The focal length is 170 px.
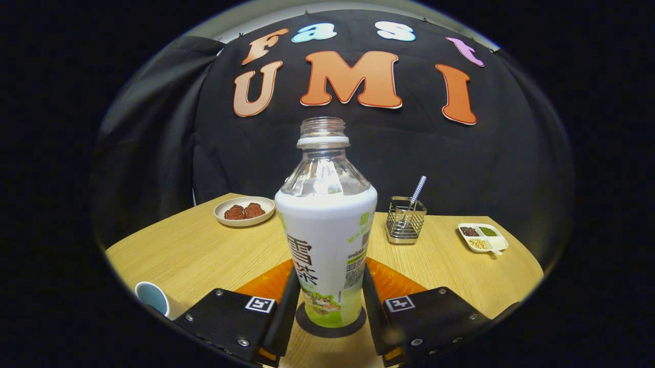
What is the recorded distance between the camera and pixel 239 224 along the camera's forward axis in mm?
408

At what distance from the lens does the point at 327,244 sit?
81 millimetres

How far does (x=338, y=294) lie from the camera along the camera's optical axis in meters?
0.098

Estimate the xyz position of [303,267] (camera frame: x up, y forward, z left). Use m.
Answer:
(-0.055, 0.093, 0.018)

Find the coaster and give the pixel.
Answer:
(331, 332)

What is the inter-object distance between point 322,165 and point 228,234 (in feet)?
1.400

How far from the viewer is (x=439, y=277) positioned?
22.3 cm

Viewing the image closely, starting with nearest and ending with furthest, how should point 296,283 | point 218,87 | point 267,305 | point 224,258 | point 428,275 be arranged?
point 267,305 → point 296,283 → point 428,275 → point 224,258 → point 218,87

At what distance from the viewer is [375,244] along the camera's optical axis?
336mm

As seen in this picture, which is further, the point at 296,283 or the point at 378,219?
the point at 378,219

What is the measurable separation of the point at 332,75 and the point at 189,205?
1.167 metres

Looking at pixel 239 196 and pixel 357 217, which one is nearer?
pixel 357 217

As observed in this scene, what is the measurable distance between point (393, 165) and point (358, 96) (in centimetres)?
28.5

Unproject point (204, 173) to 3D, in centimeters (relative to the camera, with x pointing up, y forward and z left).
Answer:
(12.0, 81.3, 78.3)

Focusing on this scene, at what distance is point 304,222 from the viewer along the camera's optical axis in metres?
0.077

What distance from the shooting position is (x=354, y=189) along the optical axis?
0.082 metres

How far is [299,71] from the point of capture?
0.490 m

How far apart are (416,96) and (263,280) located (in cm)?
62.3

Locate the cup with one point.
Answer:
[152, 298]

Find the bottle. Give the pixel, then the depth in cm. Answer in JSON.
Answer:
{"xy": [327, 239], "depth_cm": 7.9}
